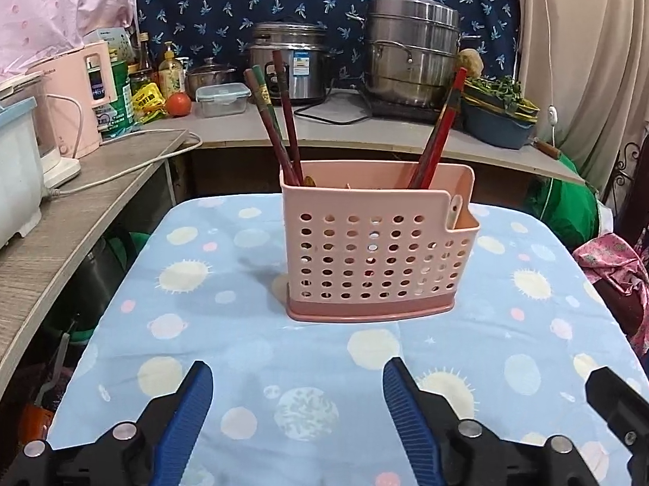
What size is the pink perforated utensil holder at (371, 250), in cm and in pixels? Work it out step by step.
Actual span ≈ 16.0 cm
Edges: (378, 160), (385, 320)
Span in pixels = √((385 − 378)² + (320 − 160)²) = 160 px
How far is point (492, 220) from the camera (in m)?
0.492
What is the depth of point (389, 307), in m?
0.329
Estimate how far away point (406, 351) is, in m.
0.304
